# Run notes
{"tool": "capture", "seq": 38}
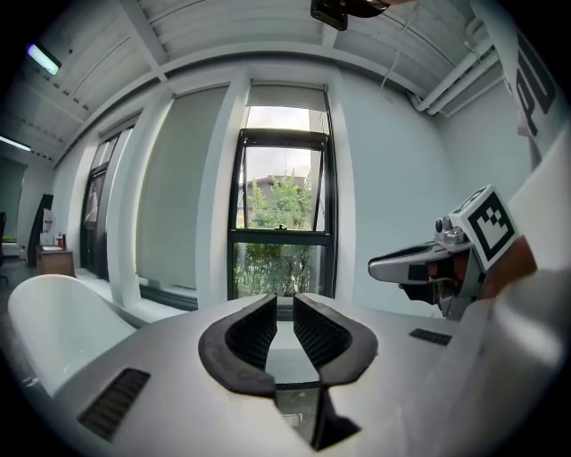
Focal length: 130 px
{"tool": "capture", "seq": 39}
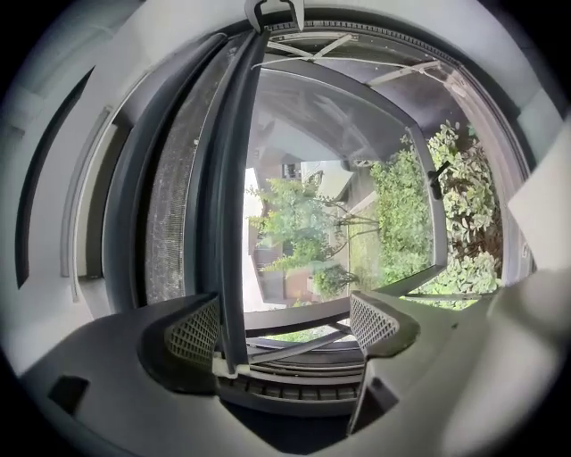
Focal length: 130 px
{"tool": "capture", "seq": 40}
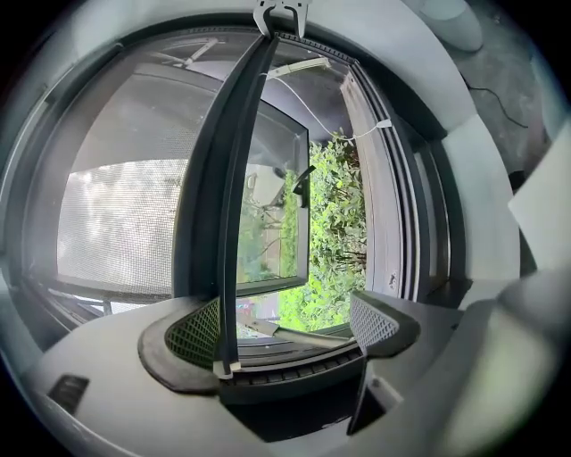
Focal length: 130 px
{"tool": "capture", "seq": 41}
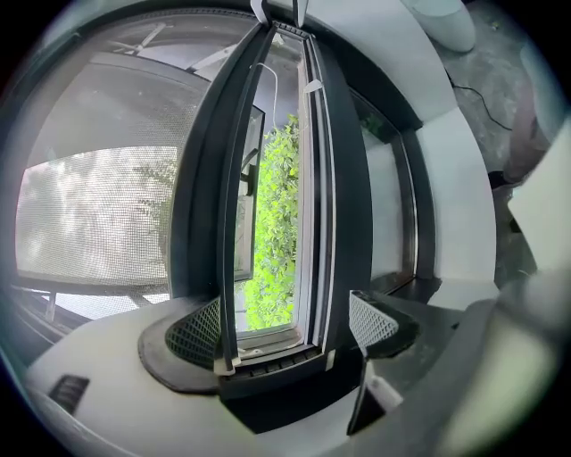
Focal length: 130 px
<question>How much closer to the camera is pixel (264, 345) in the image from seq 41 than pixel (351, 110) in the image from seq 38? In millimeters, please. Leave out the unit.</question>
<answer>591</answer>
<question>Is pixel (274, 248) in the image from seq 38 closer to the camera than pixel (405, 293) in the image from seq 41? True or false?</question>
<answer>false</answer>
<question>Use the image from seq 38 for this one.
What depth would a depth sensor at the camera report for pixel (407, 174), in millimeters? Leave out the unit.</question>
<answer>735</answer>
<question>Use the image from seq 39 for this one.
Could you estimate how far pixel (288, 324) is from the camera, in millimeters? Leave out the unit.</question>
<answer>175</answer>
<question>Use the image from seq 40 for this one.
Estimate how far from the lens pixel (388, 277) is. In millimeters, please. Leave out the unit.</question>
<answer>196</answer>
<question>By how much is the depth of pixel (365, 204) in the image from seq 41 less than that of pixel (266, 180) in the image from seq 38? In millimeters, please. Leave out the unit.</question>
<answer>971</answer>
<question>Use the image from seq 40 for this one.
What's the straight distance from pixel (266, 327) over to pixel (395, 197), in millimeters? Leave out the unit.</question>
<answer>299</answer>
